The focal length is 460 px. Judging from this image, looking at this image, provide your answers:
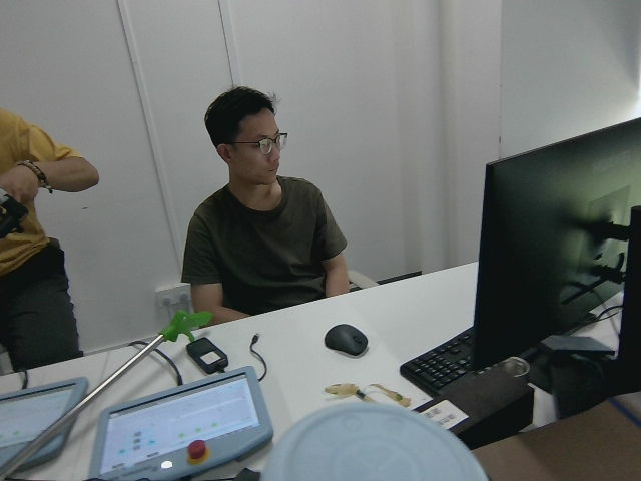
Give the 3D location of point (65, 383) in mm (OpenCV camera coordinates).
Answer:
(-538, 303, 970)

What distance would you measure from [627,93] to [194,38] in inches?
75.97

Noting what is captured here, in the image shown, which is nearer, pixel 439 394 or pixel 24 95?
pixel 439 394

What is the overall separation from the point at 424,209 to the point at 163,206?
1281mm

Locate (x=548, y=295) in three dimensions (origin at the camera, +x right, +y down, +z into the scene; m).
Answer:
(0.350, 0.087, 0.715)

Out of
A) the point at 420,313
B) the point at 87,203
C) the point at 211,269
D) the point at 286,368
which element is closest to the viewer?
the point at 286,368

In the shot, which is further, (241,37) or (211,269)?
(241,37)

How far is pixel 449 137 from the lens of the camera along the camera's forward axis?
2.205m

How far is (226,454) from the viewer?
29.02 inches

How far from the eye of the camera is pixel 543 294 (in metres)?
0.708

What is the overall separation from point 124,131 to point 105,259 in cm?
62.2

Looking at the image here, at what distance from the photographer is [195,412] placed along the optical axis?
0.844 meters

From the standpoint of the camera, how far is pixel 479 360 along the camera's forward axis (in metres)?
0.689

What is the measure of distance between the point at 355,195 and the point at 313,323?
1.490m

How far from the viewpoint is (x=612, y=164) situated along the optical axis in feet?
2.309

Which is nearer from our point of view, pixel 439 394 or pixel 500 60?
pixel 439 394

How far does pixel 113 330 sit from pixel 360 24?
77.77 inches

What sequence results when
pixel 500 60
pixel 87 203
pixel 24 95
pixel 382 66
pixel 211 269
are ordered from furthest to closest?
1. pixel 382 66
2. pixel 87 203
3. pixel 24 95
4. pixel 500 60
5. pixel 211 269

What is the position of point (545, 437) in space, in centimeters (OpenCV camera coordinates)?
(28.9, 25.7, 59.8)

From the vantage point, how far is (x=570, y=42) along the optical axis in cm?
185.5

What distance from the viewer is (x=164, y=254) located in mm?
2333

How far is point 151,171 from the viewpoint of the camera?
86.50 inches

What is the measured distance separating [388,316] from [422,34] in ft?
4.711
